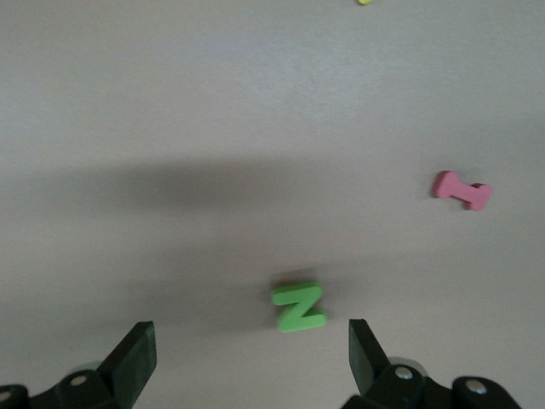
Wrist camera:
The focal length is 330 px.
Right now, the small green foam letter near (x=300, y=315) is 5.7cm from the gripper tips.
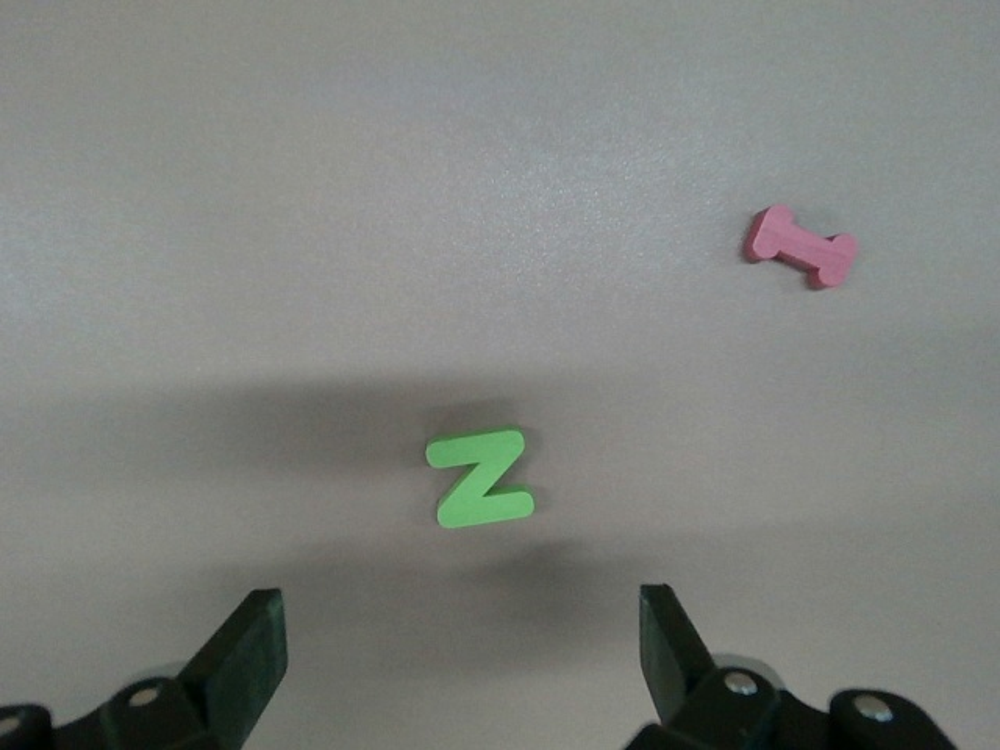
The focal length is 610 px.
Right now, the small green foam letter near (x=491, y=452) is 4.6cm from the gripper tips.
